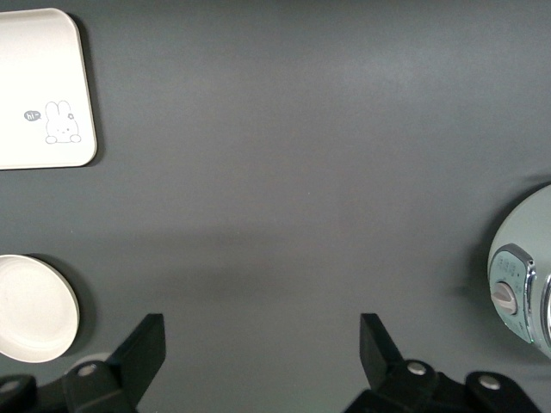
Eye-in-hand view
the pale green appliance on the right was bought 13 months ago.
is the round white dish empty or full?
it's empty
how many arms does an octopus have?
an octopus has eight arms.
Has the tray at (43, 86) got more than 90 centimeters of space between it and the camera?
no
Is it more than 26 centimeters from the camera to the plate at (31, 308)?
yes
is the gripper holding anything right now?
no, the gripper isn't holding anything.
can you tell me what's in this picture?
a grey surface seen from above with a white rounded rectangular item with a bunny drawing, a round white dish, a pale green appliance with a knob, and two black gripper fingers at the bottom.
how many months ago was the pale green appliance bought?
it was bought 13 months ago.
